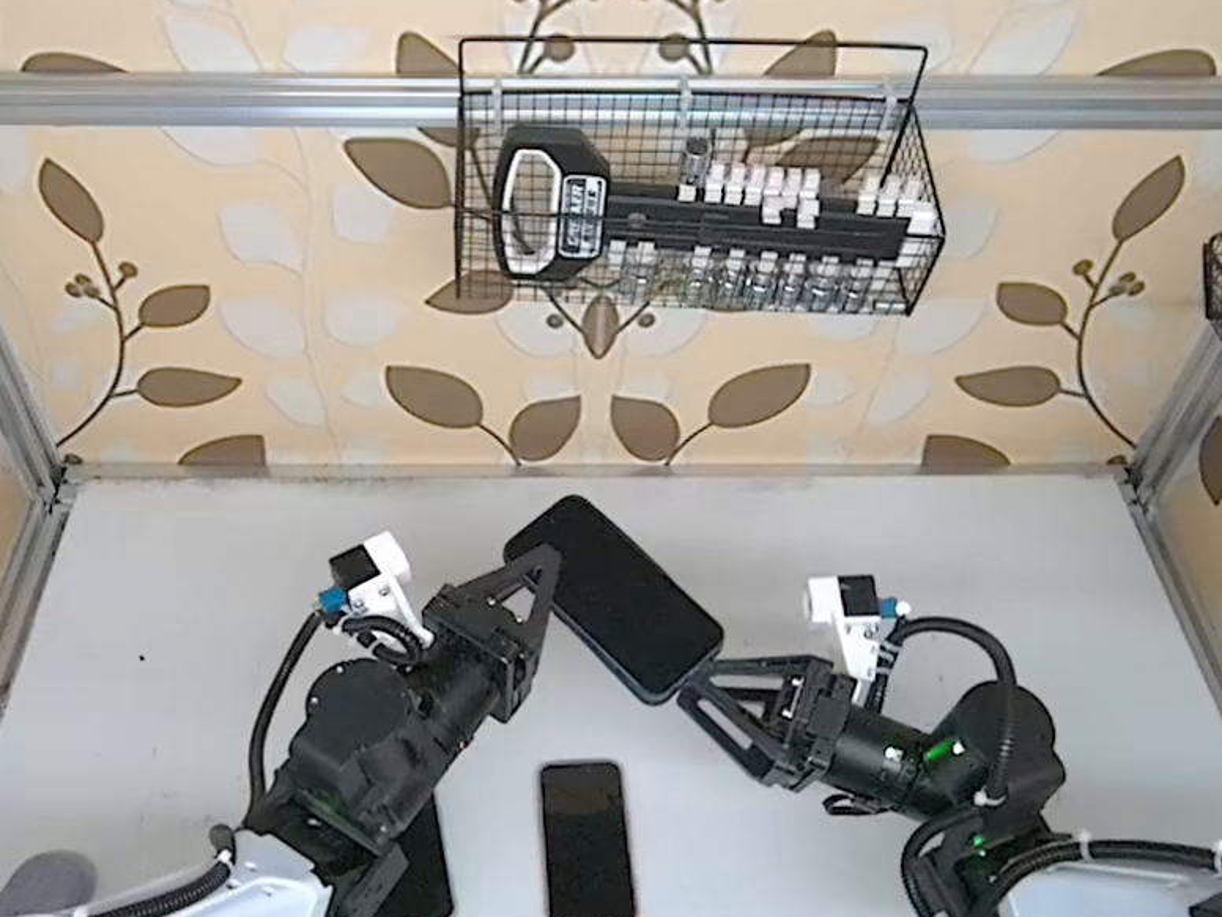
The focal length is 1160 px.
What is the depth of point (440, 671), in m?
0.706
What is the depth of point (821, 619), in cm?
78.2
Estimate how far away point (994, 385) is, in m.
1.175
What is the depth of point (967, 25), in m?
0.896
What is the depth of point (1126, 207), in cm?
101.9
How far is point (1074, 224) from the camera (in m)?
1.040
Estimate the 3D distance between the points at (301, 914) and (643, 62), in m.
0.701
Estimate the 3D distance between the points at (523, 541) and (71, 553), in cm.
61.8
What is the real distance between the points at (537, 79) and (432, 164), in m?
0.117
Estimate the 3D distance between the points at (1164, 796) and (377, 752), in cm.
72.4
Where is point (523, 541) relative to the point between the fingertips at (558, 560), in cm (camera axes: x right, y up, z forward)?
-2.3, 1.3, 0.0
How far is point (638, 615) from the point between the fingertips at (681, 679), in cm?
5.8
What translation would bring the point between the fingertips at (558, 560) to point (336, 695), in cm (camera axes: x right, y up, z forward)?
-12.4, -7.7, -14.4
